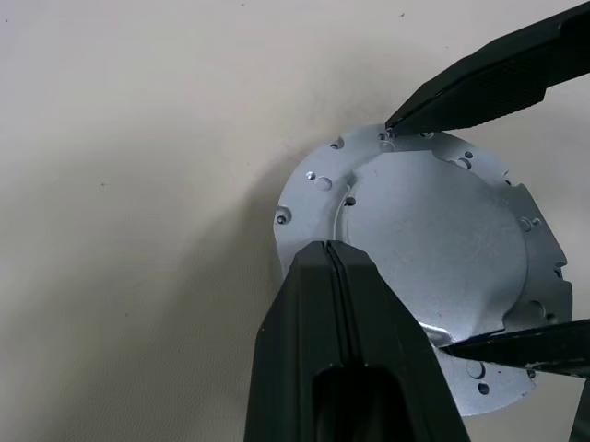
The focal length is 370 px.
which is deeper the surface at (x=466, y=166) or the surface at (x=206, y=359)
Format: JSON
Answer:
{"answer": "surface at (x=466, y=166)"}
How much is the distance from the surface at (x=466, y=166) to the surface at (x=206, y=359), in cm? No need to be exact. Format: JSON
Answer:
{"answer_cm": 12}
Farther one, the surface at (x=477, y=171) or the surface at (x=442, y=271)? Format: JSON
Answer:
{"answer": "surface at (x=477, y=171)"}
Checking: how far is the surface at (x=402, y=225) from my camera right now, in cm? No need to be exact. Format: JSON
Answer:
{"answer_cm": 11}
how far is it the surface at (x=425, y=260) to the surface at (x=477, y=171)
I need it in cm. No need to be exact. Format: JSON
Answer:
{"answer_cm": 5}
Tell me how far into the scene the surface at (x=489, y=255) sits, measured from the camera. I need it in cm. No need to be exact. Format: JSON
Answer:
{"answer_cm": 11}
